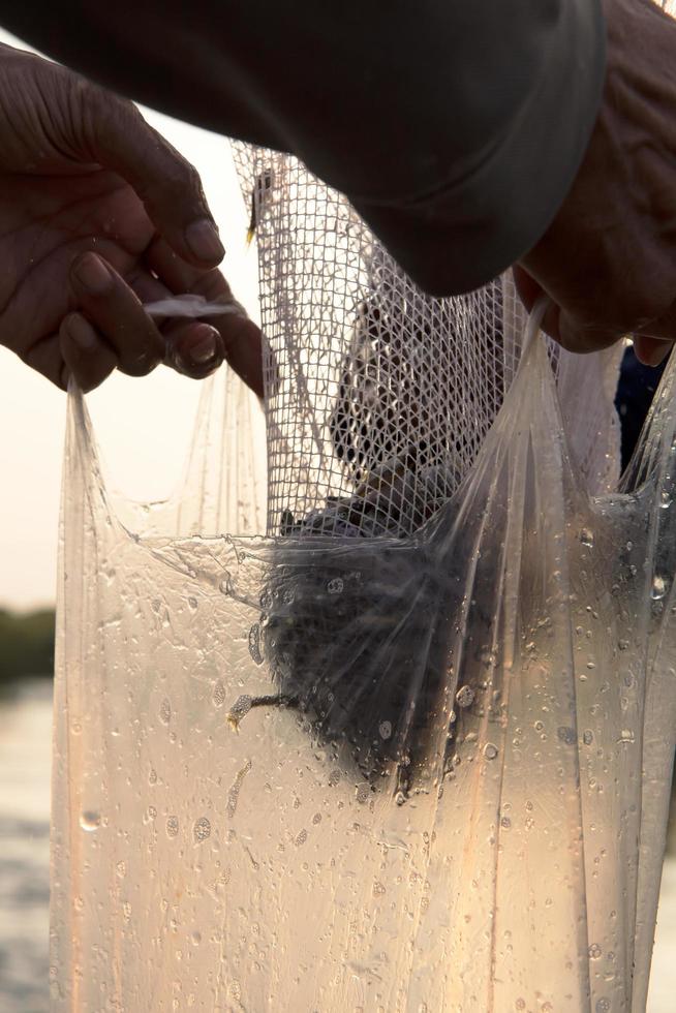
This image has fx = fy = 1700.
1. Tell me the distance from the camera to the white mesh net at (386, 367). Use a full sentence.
The distance from the camera to the white mesh net at (386, 367) is 608 mm.
